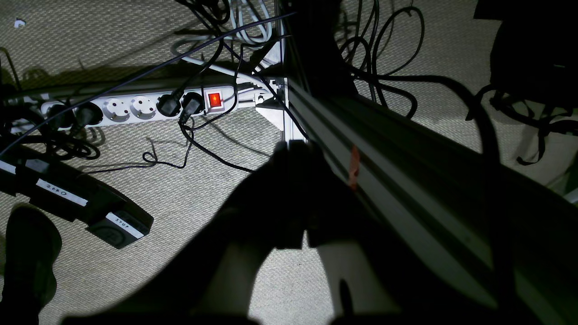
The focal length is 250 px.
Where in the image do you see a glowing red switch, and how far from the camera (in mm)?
(215,99), 599 mm

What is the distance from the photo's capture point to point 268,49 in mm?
580

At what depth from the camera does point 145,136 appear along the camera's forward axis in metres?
0.642

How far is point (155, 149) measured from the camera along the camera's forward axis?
665 mm

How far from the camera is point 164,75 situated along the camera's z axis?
23.16 inches

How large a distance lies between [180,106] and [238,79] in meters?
0.151

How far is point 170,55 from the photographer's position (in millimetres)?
579

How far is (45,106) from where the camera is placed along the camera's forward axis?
530mm

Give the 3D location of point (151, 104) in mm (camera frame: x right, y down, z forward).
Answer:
(-328, -139, 561)

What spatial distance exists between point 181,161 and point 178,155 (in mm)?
21

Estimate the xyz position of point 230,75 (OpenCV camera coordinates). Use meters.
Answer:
(-0.152, -0.217, 0.593)

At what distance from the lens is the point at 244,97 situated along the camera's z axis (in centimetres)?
61.4

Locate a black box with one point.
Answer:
(119, 227)

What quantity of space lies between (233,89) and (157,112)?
18.5cm

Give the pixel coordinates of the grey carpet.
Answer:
(203, 216)

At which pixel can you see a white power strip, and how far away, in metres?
(131, 108), 0.559 metres

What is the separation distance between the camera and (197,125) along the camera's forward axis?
2.138ft

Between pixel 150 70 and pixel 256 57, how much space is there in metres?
0.250
